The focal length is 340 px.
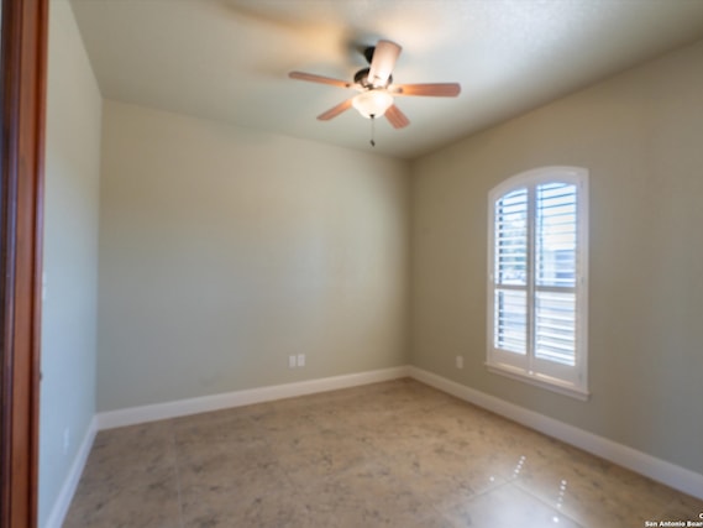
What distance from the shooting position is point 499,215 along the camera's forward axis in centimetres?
333

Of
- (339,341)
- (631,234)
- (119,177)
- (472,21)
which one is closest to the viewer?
(472,21)

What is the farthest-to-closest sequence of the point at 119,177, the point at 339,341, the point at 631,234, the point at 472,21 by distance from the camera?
the point at 339,341 → the point at 119,177 → the point at 631,234 → the point at 472,21

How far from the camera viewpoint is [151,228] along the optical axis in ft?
10.3

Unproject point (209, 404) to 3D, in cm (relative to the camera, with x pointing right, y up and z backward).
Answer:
(-137, -137, -334)

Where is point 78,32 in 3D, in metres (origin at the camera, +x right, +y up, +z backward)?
(-1.66, 1.41, -2.11)

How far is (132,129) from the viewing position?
10.1 feet

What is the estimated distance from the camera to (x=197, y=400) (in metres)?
3.30

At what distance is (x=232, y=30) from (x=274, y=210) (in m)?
1.81

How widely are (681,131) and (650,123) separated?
0.20 metres

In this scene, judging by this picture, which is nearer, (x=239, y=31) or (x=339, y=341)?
(x=239, y=31)

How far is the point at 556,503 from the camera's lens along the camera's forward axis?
200cm

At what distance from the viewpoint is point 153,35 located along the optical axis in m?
2.16

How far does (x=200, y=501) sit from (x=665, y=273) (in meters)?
3.24

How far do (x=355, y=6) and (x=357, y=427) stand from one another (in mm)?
3066

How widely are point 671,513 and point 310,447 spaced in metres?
2.25

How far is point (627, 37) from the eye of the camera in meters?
2.06

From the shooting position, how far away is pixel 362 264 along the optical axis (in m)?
4.25

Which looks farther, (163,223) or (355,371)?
(355,371)

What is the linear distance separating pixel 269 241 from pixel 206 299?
33.7 inches

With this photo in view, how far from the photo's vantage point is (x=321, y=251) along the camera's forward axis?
157 inches

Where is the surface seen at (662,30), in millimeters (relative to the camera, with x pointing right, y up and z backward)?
(1833, 1372, -1994)

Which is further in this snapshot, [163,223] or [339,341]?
[339,341]
